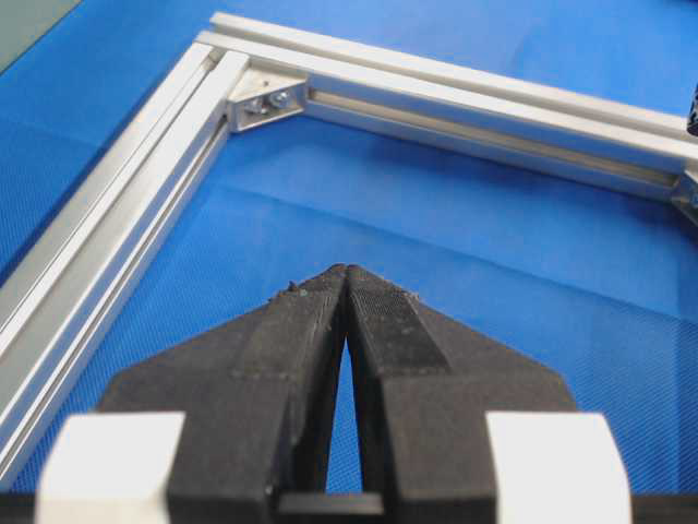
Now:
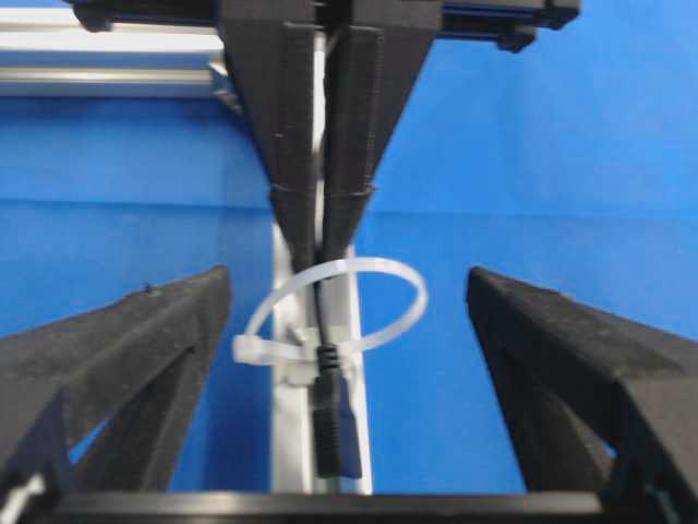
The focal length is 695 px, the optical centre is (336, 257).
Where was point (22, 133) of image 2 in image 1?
[475, 192]
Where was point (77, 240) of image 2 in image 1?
[532, 313]
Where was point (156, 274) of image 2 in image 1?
[612, 371]
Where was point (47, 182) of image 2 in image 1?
[501, 247]
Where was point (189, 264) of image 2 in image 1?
[645, 371]
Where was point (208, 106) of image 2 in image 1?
[659, 209]
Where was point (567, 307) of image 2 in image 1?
on the gripper
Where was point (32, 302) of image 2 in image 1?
hidden
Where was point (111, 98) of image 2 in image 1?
[559, 178]
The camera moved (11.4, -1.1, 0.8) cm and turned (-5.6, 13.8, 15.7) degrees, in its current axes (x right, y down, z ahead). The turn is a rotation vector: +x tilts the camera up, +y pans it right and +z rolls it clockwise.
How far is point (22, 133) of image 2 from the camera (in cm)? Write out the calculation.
Same point in image 1: (475, 192)
Lens distortion: small
With the camera's turn undone = (475, 192) rotated by (5.6, -13.8, -15.7) degrees = (277, 112)
Disparity in x = 277 - 22 = 255 px
Pixels from centre = 277 - 336 = -59 px
Depth = (focal length * move right - pixels from centre * move ahead) / disparity = (695 * 11.4 - (-59) * 0.8) / 255 = (7923 - (-47.2)) / 255 = 7970.2 / 255 = 31.3 cm
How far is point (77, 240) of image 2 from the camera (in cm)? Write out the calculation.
Same point in image 1: (532, 313)
Lens distortion: small
With the camera's turn undone = (532, 313) rotated by (5.6, -13.8, -15.7) degrees = (360, 214)
Disparity in x = 360 - 77 = 283 px
Pixels from centre = 360 - 336 = 24 px
Depth = (focal length * move right - pixels from centre * move ahead) / disparity = (695 * 11.4 - 24 * 0.8) / 283 = (7923 - 19.2) / 283 = 7903.8 / 283 = 27.9 cm
